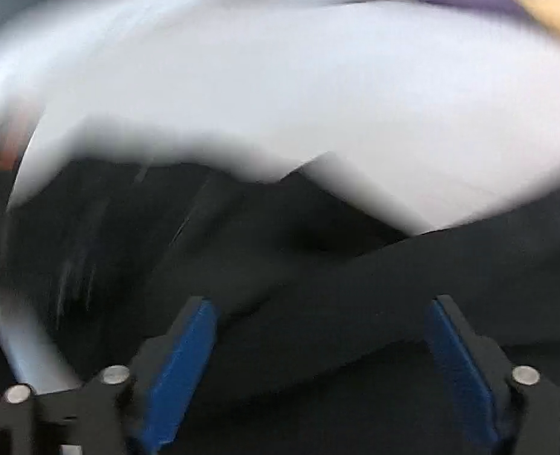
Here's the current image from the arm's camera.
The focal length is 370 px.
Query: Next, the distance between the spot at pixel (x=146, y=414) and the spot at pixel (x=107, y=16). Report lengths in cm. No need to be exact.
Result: Roughly 135 cm.
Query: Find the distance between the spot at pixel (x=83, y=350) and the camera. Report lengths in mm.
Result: Roughly 209 mm.
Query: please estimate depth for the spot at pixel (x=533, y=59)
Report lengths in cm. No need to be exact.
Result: Roughly 51 cm.
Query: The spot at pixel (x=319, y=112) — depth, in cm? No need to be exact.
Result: Roughly 45 cm.
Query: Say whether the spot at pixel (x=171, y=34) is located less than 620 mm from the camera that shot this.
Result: No.
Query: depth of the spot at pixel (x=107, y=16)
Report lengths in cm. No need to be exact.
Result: Roughly 103 cm.
